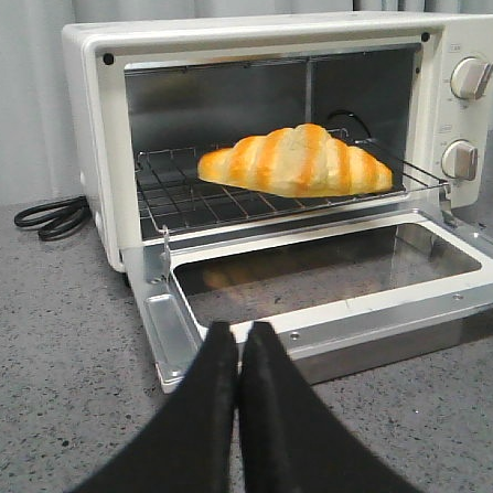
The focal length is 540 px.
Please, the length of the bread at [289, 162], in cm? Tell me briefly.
14.3 cm.

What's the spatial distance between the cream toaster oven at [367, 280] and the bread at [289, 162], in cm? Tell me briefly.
roughly 12.1 cm

